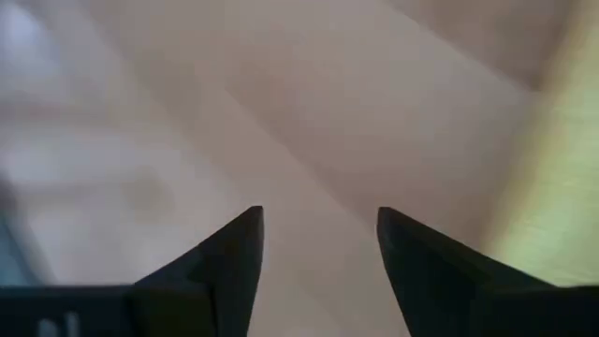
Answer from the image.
Depth estimate for the spot at pixel x=269, y=269, please.
[1] 0.500 m [2] 0.201 m [3] 0.317 m
Answer: 2
Tell me how far into the scene the spot at pixel x=39, y=152 sits, measured from the camera.
[1] 0.385 m [2] 0.231 m
Answer: 1
Please tell me the depth of the spot at pixel x=429, y=314 as seen from the camera.
[1] 0.072 m [2] 0.126 m [3] 0.042 m
Answer: 1
I need to know which is nearer the camera, the spot at pixel x=173, y=189 or the spot at pixel x=455, y=248.
[1] the spot at pixel x=455, y=248 [2] the spot at pixel x=173, y=189
Answer: 1
What's the depth to the spot at pixel x=132, y=165?
[1] 0.069 m [2] 0.279 m [3] 0.139 m
Answer: 2
